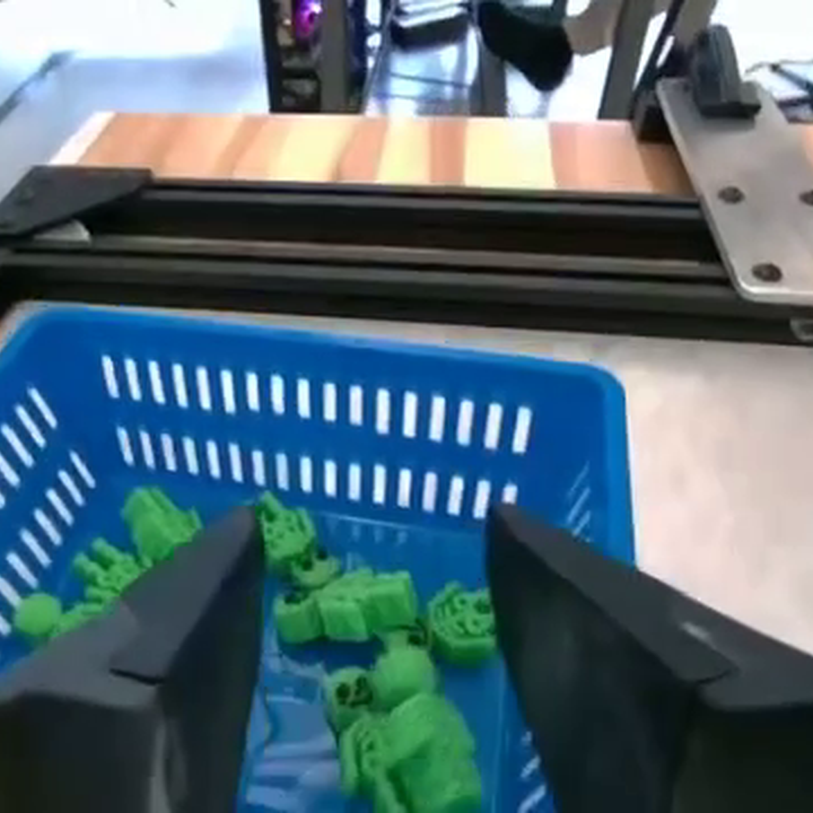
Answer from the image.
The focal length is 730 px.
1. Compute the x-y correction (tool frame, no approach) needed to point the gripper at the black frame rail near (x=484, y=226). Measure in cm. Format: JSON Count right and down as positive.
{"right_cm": 6.6, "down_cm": -2.3}
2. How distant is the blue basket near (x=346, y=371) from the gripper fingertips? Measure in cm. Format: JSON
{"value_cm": 8.3}
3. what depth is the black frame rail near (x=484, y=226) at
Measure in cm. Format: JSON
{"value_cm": 31.8}
